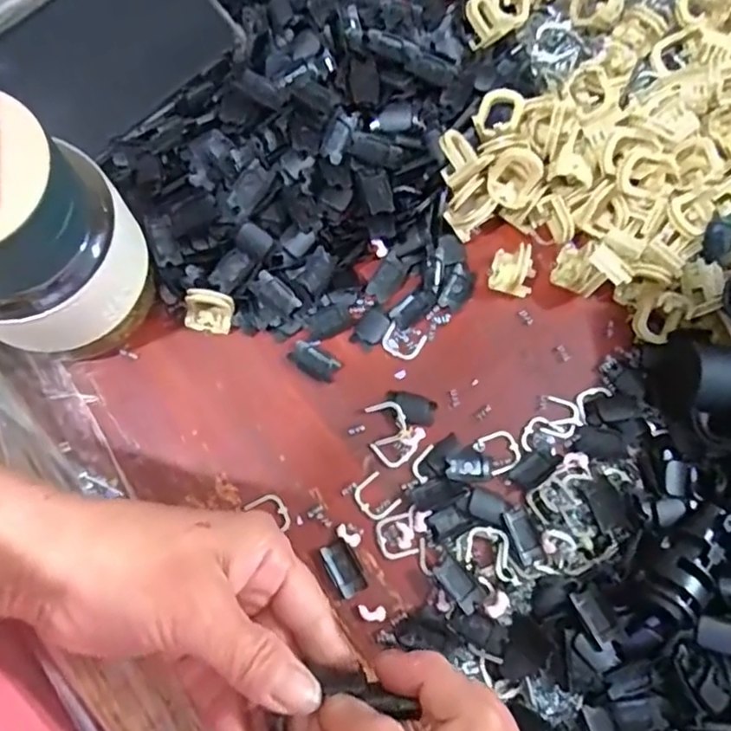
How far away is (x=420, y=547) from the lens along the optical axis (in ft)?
0.913

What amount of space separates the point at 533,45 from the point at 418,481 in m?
0.235

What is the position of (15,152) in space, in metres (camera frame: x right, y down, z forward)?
(-0.110, -0.067, 0.194)

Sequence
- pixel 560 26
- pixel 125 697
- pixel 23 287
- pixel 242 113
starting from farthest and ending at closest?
pixel 560 26
pixel 242 113
pixel 125 697
pixel 23 287

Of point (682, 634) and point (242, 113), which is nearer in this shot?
point (682, 634)

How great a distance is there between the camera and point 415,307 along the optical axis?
302 mm

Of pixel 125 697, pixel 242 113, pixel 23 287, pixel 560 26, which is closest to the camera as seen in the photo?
pixel 23 287

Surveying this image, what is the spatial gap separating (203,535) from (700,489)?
215mm

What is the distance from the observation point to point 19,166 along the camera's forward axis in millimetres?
193

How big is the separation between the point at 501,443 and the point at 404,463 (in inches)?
1.85

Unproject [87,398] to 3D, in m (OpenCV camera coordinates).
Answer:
(-0.129, 0.015, 0.286)

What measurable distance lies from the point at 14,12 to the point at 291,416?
0.234m

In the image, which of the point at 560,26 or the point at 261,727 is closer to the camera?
the point at 261,727

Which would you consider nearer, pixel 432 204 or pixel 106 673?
pixel 106 673

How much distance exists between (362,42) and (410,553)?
24.0cm

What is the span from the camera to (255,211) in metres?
0.284

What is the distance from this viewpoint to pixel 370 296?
0.994ft

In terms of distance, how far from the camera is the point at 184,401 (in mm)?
289

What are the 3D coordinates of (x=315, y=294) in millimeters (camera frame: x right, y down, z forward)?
(-24, -34, 296)

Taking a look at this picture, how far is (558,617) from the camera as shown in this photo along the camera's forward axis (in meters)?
0.259

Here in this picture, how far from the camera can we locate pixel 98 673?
246 millimetres

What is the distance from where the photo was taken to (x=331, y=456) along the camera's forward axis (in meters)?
0.287

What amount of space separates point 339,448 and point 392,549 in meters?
0.052
